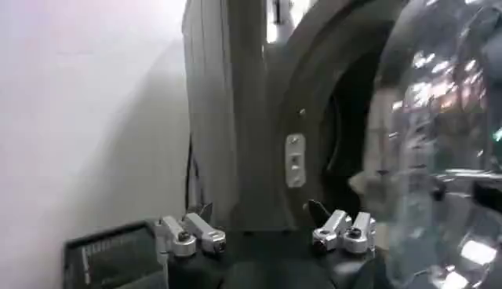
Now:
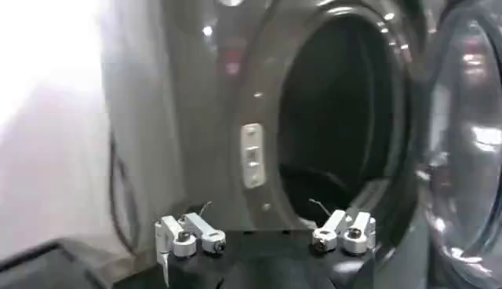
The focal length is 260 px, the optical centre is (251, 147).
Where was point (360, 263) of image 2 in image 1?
on the gripper
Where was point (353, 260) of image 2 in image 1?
on the gripper
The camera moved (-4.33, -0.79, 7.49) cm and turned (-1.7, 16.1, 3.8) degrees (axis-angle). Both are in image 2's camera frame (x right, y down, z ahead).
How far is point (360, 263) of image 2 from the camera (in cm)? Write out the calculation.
Same point in image 1: it moves with the camera, so can't triangulate
Estimated depth ≈ 13.0 cm
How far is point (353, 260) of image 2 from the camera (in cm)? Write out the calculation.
Same point in image 1: it moves with the camera, so can't triangulate
Estimated depth ≈ 13.2 cm
